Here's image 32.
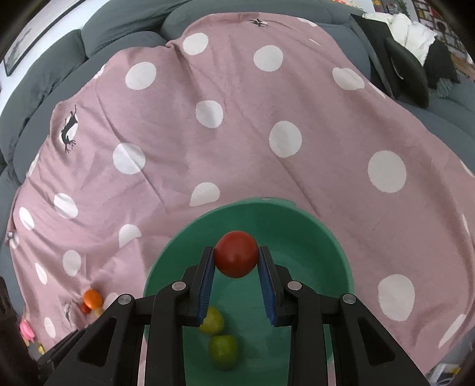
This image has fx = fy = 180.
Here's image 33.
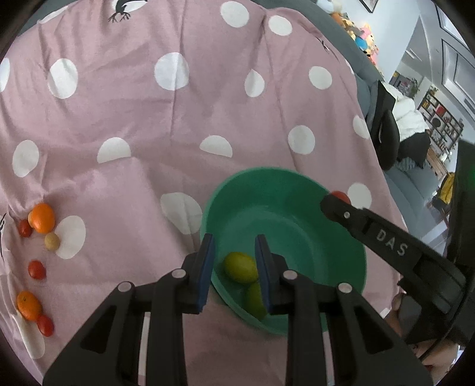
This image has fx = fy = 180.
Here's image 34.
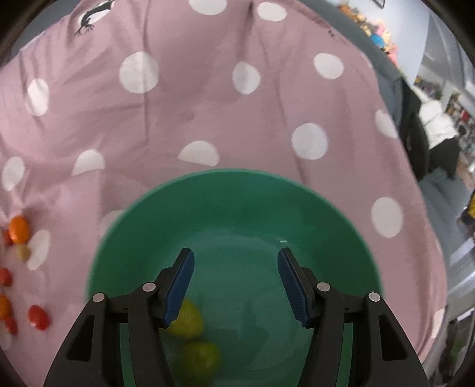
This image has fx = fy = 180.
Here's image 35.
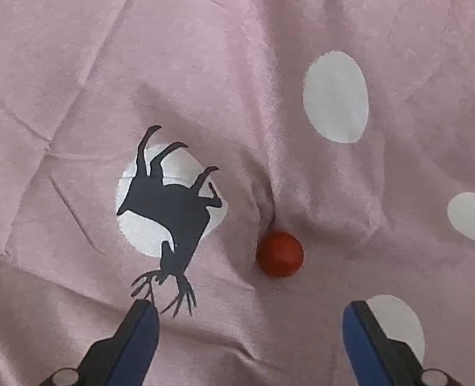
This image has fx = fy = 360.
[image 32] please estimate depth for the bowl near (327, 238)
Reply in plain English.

Seen from the camera, the bowl near (327, 238) lies at a depth of 14.2 cm.

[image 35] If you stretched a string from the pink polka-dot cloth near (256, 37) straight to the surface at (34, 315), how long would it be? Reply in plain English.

Taking depth into account, the pink polka-dot cloth near (256, 37) and the surface at (34, 315) are 20.7 cm apart.

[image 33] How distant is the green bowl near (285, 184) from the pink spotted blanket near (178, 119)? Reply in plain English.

Measured in 3D, the distance from the pink spotted blanket near (178, 119) to the green bowl near (285, 184) is 23.0 cm.

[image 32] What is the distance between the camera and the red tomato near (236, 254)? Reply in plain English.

From where the picture was taken, the red tomato near (236, 254) is about 10.5 cm away.

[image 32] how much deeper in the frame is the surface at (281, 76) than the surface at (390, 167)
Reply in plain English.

The depth gap between the surface at (390, 167) and the farther surface at (281, 76) is 9.5 cm.

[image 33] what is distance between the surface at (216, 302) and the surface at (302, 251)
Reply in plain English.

A string stretched from the surface at (216, 302) to the surface at (302, 251) would measure 15.8 cm.

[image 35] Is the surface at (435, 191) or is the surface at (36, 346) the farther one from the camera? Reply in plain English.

From the camera's viewpoint, the farther of the surface at (435, 191) and the surface at (36, 346) is the surface at (435, 191).

